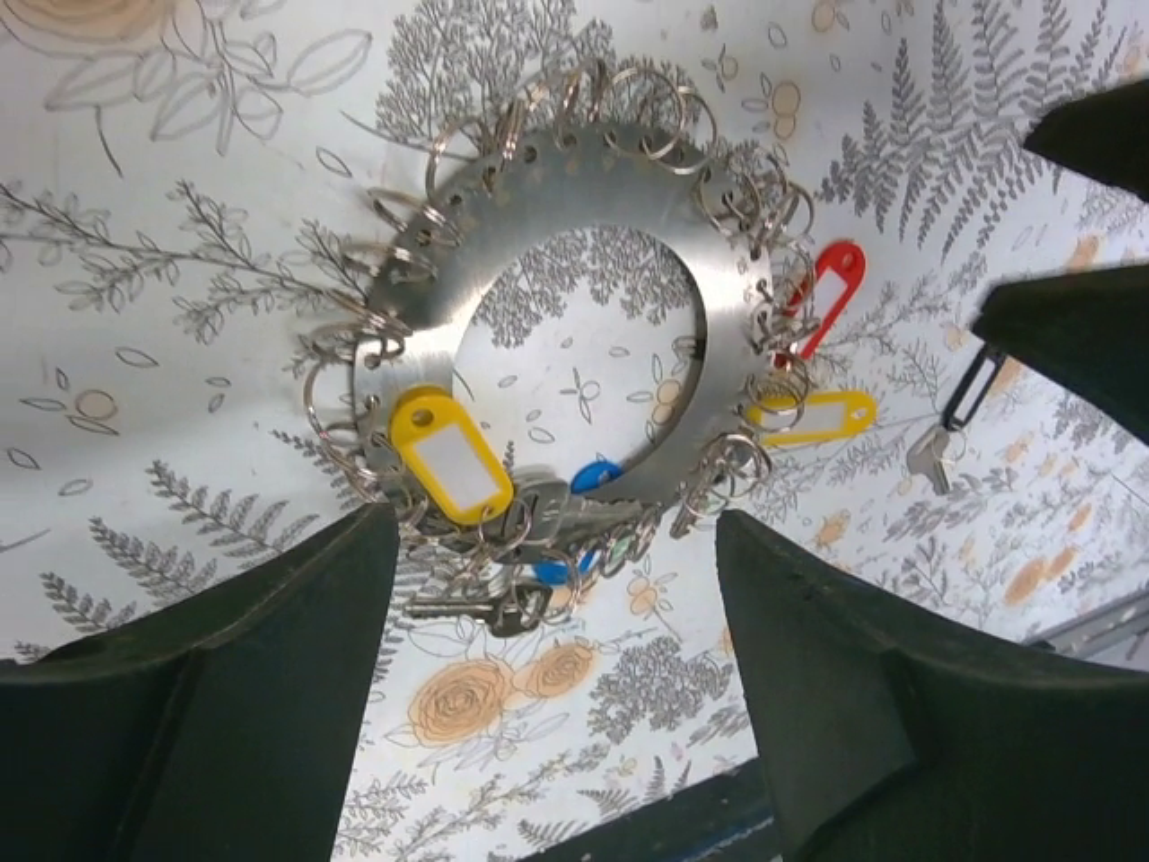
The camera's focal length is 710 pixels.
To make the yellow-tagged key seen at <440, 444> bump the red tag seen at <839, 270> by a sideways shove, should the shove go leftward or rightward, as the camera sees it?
Rightward
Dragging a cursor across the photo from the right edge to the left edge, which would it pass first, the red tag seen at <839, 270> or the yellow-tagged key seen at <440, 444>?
The red tag
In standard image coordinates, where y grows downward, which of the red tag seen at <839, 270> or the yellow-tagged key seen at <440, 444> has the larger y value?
The yellow-tagged key
